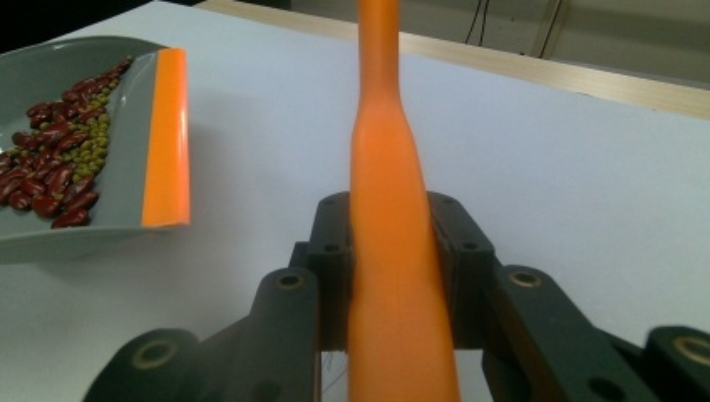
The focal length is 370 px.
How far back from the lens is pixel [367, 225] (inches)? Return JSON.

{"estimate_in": 3.7}

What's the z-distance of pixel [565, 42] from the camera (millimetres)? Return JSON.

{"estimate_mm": 1227}

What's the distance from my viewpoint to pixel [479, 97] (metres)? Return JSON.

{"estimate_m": 0.303}

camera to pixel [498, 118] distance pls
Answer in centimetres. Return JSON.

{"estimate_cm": 28.2}

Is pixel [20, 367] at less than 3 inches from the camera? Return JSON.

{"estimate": false}

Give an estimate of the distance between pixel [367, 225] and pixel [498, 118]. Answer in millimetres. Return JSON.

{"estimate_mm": 228}

